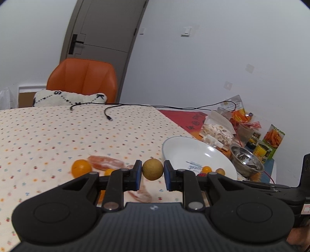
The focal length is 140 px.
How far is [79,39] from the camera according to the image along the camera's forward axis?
1.20 m

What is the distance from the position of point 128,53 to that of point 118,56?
0.16 m

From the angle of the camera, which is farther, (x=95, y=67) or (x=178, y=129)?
(x=95, y=67)

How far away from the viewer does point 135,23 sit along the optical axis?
57.91 inches

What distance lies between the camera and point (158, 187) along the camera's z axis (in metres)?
0.27

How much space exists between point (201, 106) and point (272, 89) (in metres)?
0.55

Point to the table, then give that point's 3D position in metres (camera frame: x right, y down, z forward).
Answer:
(58, 132), at (-0.248, 0.007, 0.315)

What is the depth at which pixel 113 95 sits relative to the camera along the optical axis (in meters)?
0.84

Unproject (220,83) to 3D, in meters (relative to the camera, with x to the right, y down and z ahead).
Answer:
(0.463, -0.319, 0.890)

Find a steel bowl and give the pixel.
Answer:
[246, 160]

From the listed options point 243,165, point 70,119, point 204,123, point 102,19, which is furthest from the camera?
point 102,19

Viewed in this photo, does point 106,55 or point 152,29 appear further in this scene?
point 106,55

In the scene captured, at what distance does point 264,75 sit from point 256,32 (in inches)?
12.72

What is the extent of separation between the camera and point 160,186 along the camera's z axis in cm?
26.9

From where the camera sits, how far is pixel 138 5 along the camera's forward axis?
1.34m

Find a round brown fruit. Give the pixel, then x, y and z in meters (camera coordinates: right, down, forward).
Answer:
(152, 169), at (-0.002, 0.039, 0.138)

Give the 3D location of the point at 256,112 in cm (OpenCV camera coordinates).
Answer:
(63.2, -10.7, 71.9)

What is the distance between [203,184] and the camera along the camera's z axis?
96 millimetres

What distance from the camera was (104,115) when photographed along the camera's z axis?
0.48 m

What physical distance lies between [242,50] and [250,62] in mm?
106
